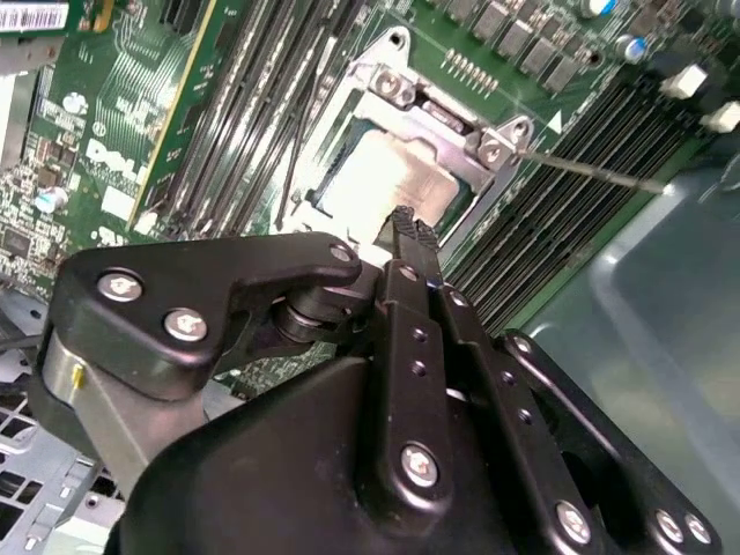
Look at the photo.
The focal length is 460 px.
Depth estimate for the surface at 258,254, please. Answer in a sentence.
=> Looking through the camera, the surface at 258,254 is about 9.6 cm away.
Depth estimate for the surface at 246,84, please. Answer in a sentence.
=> Looking through the camera, the surface at 246,84 is about 16.5 cm away.
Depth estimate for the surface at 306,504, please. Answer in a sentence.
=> Looking through the camera, the surface at 306,504 is about 5.8 cm away.
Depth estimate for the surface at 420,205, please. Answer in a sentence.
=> Looking through the camera, the surface at 420,205 is about 18.1 cm away.
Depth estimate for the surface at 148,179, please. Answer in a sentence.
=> Looking through the camera, the surface at 148,179 is about 15.5 cm away.
